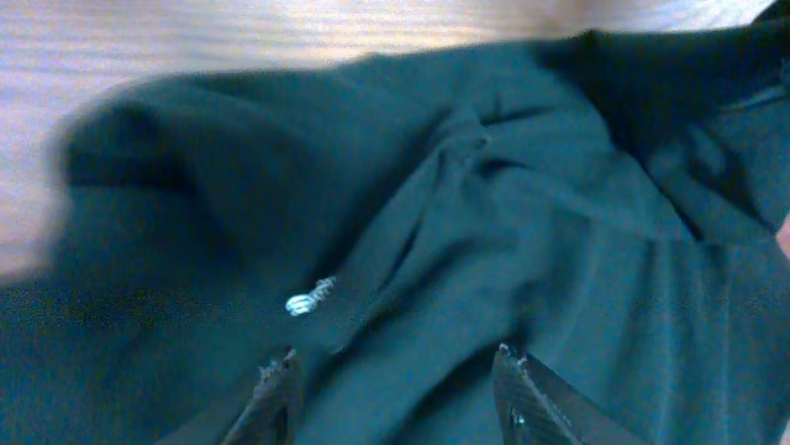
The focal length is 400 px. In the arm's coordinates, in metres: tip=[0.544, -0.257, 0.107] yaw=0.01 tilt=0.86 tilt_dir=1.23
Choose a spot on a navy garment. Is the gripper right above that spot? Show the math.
Navy garment: at (527, 187)
Where the gripper would land: (310, 363)
Error right in the picture ≈ 0.134 m
Error up in the picture ≈ 0.112 m
Picture right, in the arm's axes = (cos(yaw), sin(yaw)) = (cos(0.01), sin(0.01)) = (1.000, 0.010)
Picture up, in the arm's axes = (-sin(yaw), cos(yaw)) = (-0.010, 1.000)
Move = error right × picture right + error up × picture up = 0.134 × (1.000, 0.010) + 0.112 × (-0.010, 1.000) = (0.133, 0.113) m
Goal = tip + move = (0.544, -0.257) + (0.133, 0.113) = (0.677, -0.144) m
Length of the move = √(0.133² + 0.113²) = 0.175 m
Lined up (within 0.02 m)? 0.175 ≥ 0.02, so no
